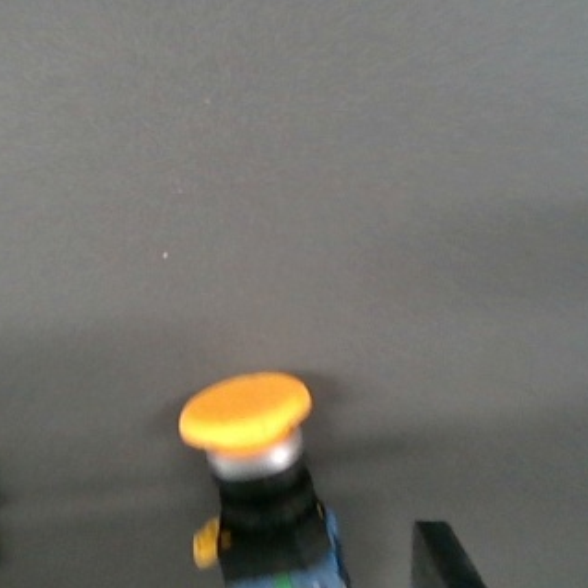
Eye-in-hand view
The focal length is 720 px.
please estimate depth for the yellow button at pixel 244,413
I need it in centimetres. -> 20.1 cm
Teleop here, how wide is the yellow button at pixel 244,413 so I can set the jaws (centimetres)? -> 3.8 cm
